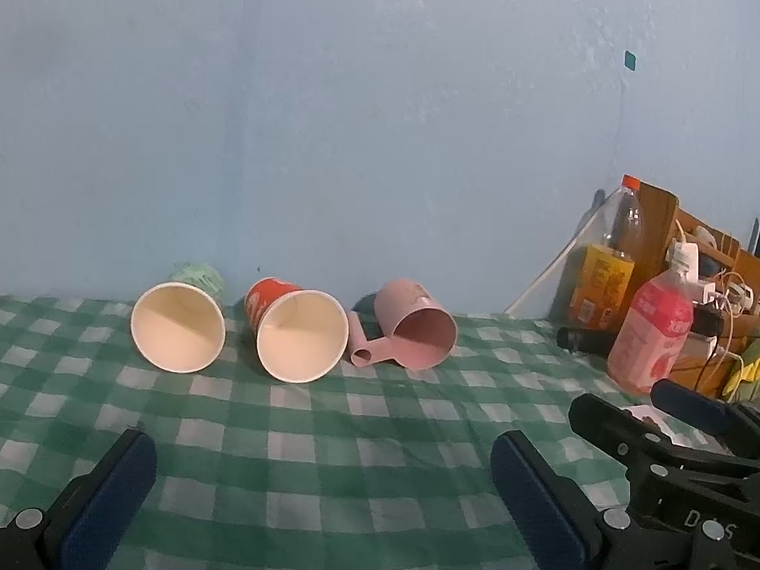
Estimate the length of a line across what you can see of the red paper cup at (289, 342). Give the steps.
True span: about 8.8 cm
Edge pixels: (279, 379), (305, 289)
Span in pixels = sqrt((305 - 279)^2 + (379 - 289)^2) = 94 px
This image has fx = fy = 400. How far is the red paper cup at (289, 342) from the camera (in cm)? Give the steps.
Distance = focal length * true span / span in pixels = 400 * 8.8 / 94 = 37.4 cm
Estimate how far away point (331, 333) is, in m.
0.390
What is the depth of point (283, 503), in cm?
25.1
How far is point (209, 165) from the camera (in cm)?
42.1
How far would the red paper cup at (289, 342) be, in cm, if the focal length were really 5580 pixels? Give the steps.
Distance = focal length * true span / span in pixels = 5580 * 8.8 / 94 = 522.4 cm
